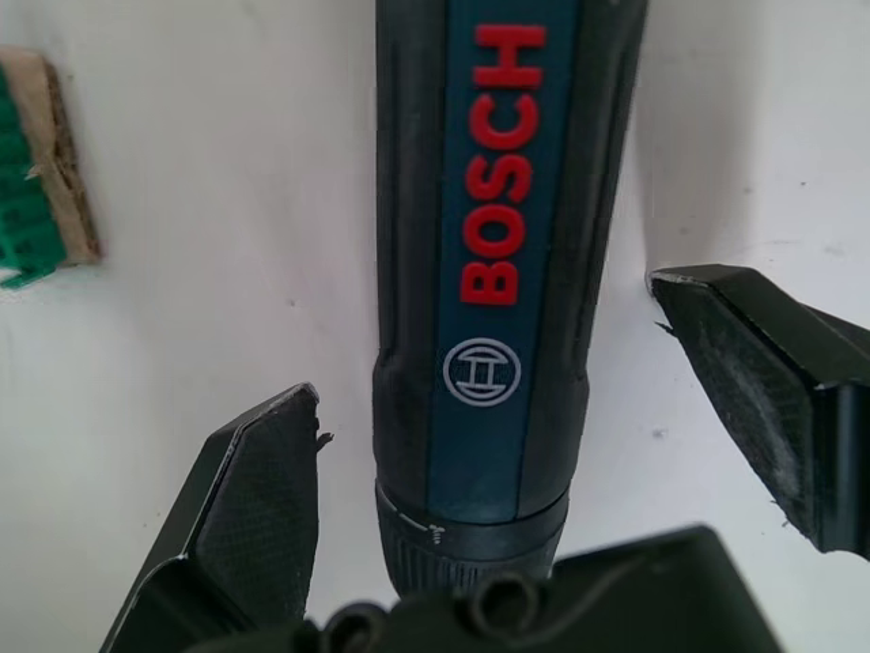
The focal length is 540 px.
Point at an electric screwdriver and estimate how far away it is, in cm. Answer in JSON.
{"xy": [511, 257], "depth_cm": 7.0}
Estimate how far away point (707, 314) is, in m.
0.082
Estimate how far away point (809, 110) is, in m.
0.089
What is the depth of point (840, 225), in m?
0.096
